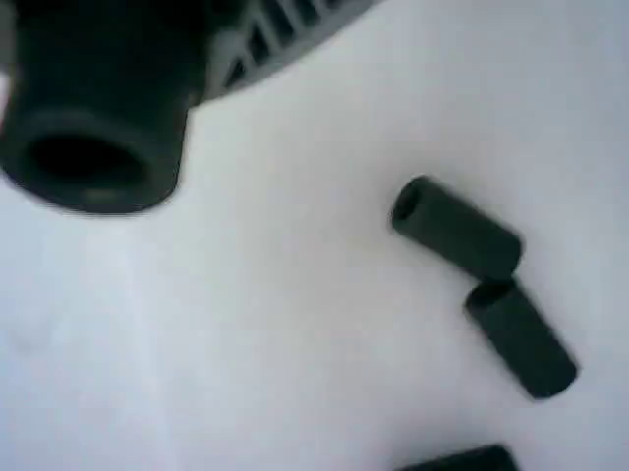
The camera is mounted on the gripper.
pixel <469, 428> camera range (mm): 242
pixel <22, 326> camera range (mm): 289
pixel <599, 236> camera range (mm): 246
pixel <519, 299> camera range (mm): 234
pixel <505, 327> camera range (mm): 234
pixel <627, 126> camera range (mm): 252
